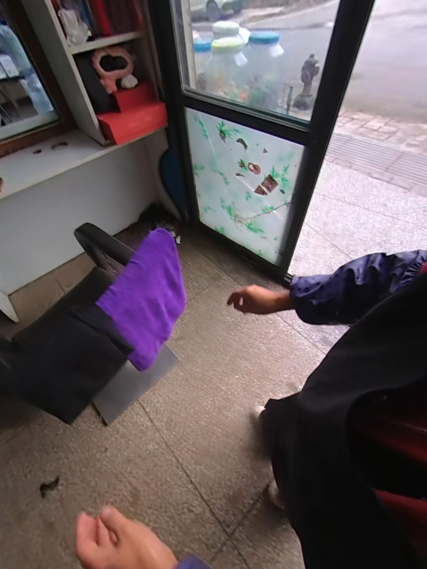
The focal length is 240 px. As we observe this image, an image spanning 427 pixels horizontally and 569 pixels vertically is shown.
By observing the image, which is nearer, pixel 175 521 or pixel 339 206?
pixel 175 521

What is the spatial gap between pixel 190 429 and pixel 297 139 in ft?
4.39

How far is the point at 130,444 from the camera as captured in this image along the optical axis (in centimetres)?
112.2

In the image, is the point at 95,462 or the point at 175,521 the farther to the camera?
the point at 95,462

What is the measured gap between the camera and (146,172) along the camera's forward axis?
5.586 ft

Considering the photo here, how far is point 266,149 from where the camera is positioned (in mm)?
1073

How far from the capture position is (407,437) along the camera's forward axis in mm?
181

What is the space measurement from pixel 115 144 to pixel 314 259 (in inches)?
54.93

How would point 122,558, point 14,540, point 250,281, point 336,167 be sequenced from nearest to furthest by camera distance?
point 122,558 → point 14,540 → point 250,281 → point 336,167

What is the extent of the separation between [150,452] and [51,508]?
0.43 meters

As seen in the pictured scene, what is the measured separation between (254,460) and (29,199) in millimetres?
1866

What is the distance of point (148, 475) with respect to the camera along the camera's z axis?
1052mm

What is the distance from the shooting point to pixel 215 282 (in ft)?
5.31

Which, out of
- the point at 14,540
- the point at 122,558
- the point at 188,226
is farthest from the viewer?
the point at 188,226

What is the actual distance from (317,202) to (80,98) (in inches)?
68.79

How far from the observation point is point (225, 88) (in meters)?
1.47

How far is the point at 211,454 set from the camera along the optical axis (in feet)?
3.57

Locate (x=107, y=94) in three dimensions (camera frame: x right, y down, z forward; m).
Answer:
(-0.513, -0.921, 1.174)

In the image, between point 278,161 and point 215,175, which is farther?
point 215,175

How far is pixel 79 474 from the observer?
106.4 cm

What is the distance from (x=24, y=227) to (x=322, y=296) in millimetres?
1809

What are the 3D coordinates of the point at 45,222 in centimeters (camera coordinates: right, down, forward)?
(-110.4, -41.0, 159.5)

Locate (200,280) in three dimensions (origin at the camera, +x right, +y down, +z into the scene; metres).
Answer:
(-0.089, -0.025, 1.632)
